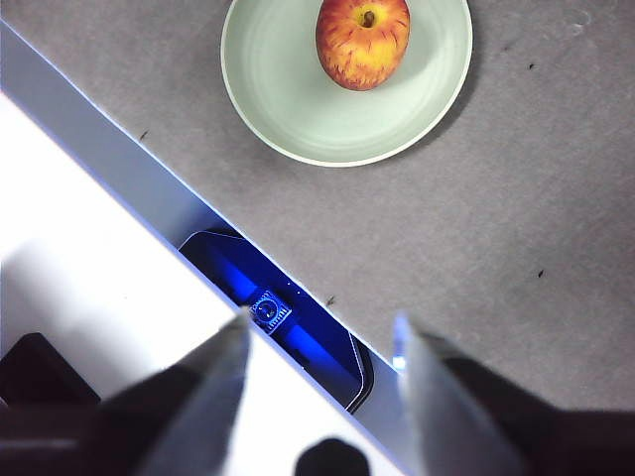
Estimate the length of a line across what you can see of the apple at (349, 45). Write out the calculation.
Actual size ~ 6.3 cm
Edges: (317, 45), (406, 45)
Size in pixels = 406 - 317 = 89 px
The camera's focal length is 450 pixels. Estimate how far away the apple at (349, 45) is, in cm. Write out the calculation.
Distance = focal length * actual size / size in pixels = 450 * 6.3 / 89 = 31.9 cm
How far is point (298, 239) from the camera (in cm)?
37.2
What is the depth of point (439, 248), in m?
0.36
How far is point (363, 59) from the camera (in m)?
0.31
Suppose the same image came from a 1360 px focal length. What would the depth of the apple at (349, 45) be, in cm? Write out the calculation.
Distance = focal length * actual size / size in pixels = 1360 * 6.3 / 89 = 96.3 cm
